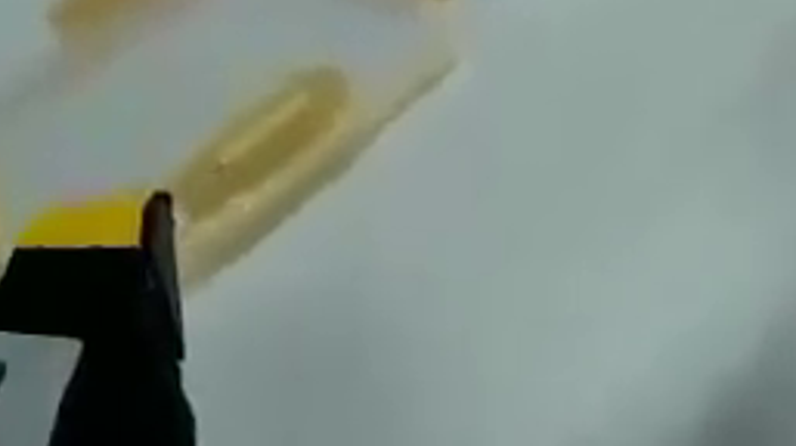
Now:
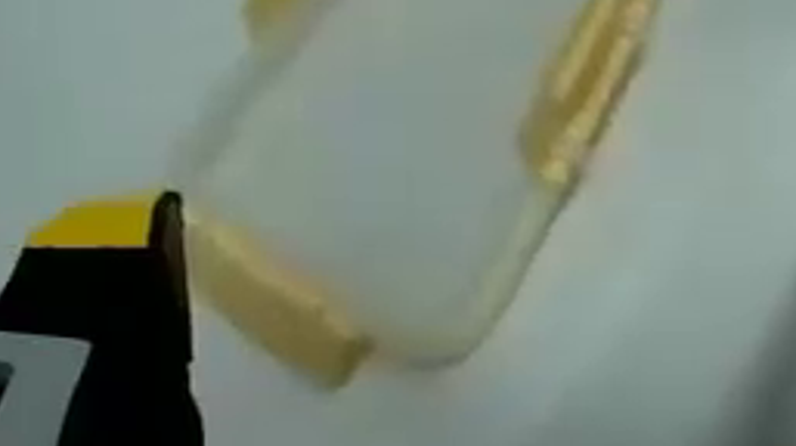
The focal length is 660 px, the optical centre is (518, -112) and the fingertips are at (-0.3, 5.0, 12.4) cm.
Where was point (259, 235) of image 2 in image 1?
[4, 199]
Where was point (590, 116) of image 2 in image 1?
[265, 190]
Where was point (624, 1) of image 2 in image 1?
[329, 101]
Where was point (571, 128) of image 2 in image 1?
[238, 196]
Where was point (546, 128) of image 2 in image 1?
[213, 188]
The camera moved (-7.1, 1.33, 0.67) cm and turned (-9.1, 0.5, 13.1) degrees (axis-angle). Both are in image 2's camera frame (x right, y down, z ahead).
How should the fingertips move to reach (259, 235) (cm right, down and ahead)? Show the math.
Match in image 1: (4, 199)
Lens distortion: too large to triangulate
Depth by eye ≈ 16.1 cm
Right of the camera ≈ -7.5 cm
Down from the camera ≈ 10.0 cm
From the fingertips = (right, down, depth) − fingertips = (-7.5, 10.0, 16.1) − (-0.3, 5.0, 12.4) = (-7.2, 5.0, 3.7) cm
Between the fingers? no
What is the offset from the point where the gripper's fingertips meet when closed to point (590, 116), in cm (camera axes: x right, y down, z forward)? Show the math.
Match in image 1: (265, 190)
Lens distortion: too large to triangulate
Depth by eye ≈ 15.9 cm
Right of the camera ≈ 1.8 cm
Down from the camera ≈ 5.7 cm
From the fingertips = (right, down, depth) − fingertips = (1.8, 5.7, 15.9) − (-0.3, 5.0, 12.4) = (2.1, 0.7, 3.5) cm
Between the fingers? no
